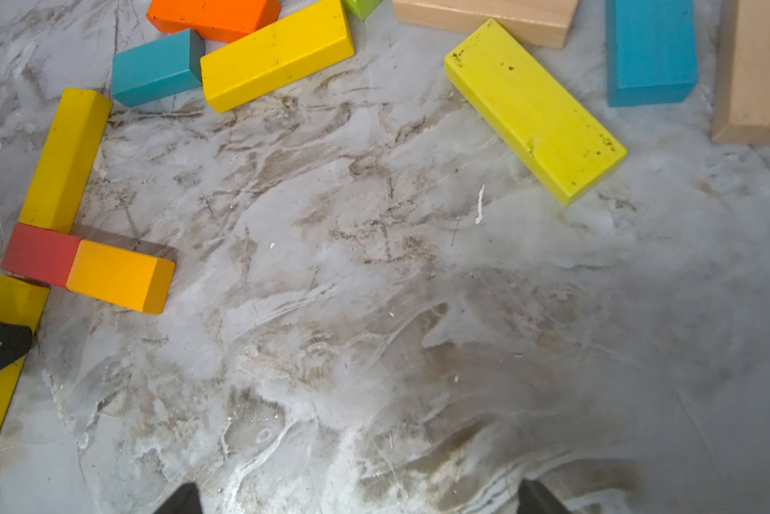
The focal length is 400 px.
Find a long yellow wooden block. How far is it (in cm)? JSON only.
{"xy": [83, 109], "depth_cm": 26.6}
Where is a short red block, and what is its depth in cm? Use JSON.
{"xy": [39, 252], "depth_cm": 25.0}
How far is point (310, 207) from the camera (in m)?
0.219
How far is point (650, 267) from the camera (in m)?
0.169
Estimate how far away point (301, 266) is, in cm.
21.4
